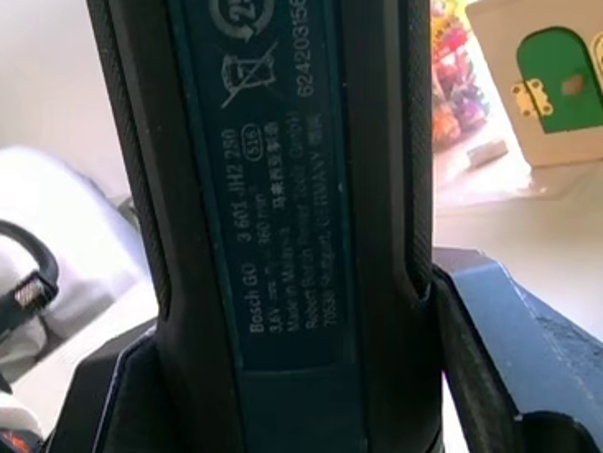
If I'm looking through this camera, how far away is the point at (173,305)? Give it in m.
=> 0.070 metres or so.
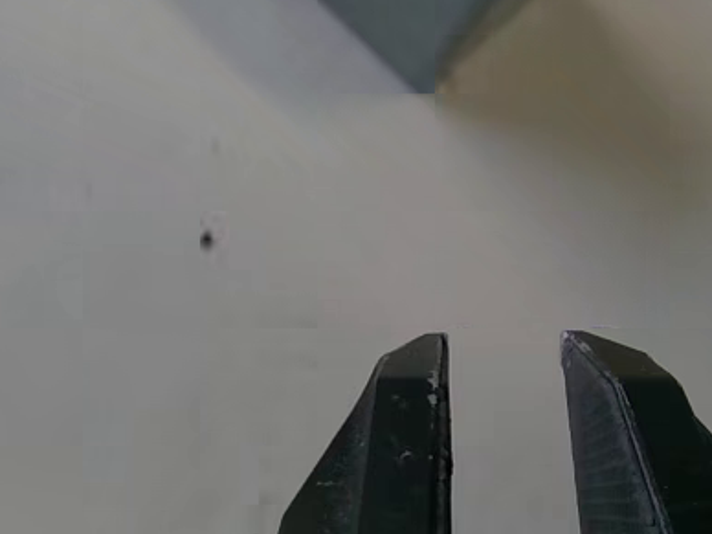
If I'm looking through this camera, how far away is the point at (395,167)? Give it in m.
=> 0.176 metres or so.
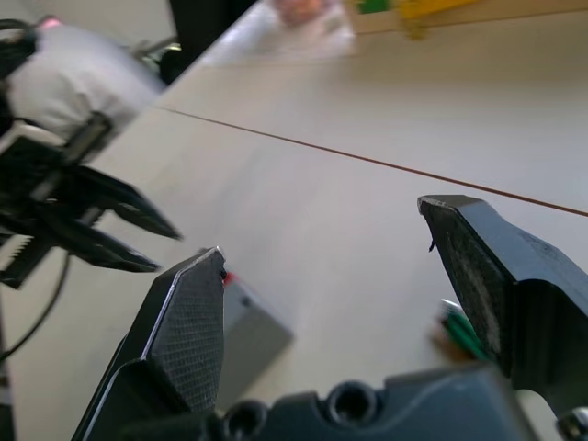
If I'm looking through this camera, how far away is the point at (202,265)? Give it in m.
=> 0.096 metres or so.
